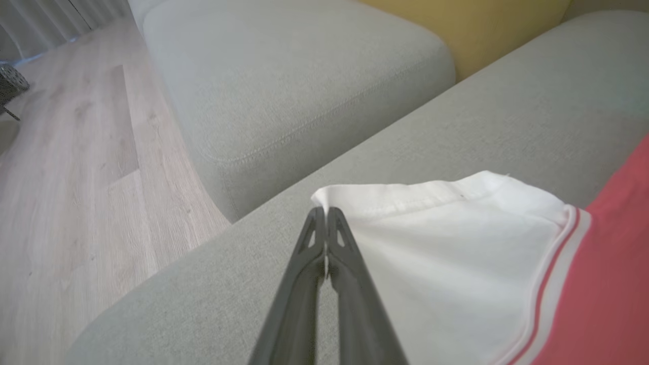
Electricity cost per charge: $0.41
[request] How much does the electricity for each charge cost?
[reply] $0.41
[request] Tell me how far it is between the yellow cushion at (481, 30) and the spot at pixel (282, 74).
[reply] Roughly 40.1 cm in a straight line.
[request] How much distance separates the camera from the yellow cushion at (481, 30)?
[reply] I'd estimate 47.7 cm.
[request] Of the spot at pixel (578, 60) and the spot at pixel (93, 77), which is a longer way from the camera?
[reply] The spot at pixel (93, 77) sits farther back.
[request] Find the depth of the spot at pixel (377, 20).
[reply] It's about 57.3 cm away.
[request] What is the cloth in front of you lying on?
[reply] A grey sofa
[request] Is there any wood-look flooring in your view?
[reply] Yes, there is light wood-look flooring on the left.
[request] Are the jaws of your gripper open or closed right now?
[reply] Closed
